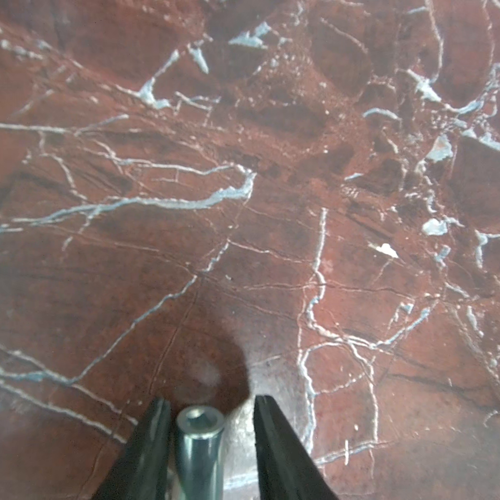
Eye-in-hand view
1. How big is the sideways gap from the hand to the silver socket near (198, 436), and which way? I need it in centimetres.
0.4 left
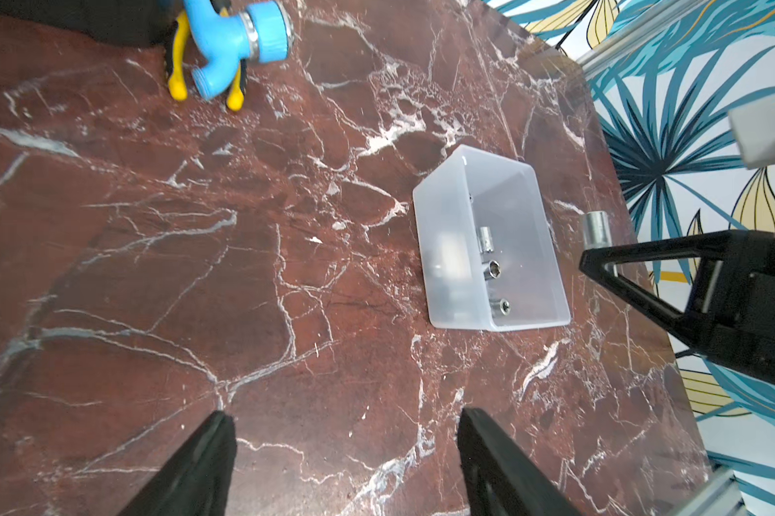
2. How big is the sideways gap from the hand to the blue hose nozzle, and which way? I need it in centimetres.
8.0 left
